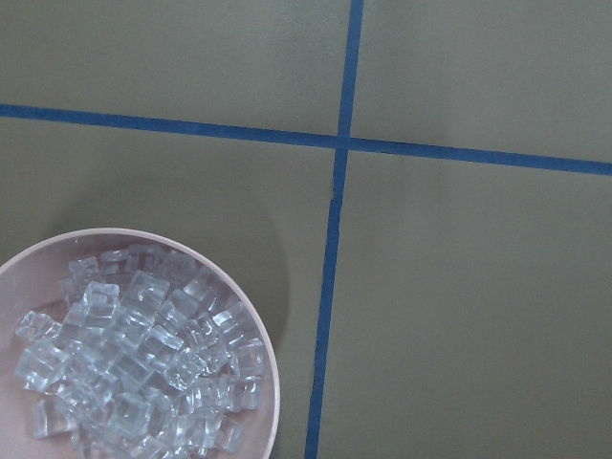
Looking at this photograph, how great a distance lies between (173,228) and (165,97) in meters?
0.105

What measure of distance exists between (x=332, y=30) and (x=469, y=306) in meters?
0.248

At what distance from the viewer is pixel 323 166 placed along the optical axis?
0.355 m

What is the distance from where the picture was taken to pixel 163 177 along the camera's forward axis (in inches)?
13.98

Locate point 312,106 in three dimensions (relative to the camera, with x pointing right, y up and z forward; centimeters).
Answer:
(0.4, 9.7, 35.4)

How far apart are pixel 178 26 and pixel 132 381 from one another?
0.271 m

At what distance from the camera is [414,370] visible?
36.1cm

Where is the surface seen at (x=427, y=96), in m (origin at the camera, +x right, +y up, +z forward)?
(0.097, 0.106, 0.354)

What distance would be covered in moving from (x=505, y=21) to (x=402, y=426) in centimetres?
33.8

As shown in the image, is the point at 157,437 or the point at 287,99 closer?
the point at 157,437

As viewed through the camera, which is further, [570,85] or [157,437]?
[570,85]

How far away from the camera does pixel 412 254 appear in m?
0.358

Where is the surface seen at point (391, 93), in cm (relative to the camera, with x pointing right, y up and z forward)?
(6.7, 10.8, 35.3)

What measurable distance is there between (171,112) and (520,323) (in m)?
0.330

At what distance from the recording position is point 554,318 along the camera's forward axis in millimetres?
360

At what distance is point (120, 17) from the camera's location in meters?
0.351

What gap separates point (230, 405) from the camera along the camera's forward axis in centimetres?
31.1

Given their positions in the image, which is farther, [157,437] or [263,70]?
[263,70]

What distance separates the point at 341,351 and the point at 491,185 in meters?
0.180

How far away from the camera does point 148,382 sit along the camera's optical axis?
307 millimetres

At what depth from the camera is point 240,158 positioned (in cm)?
35.5
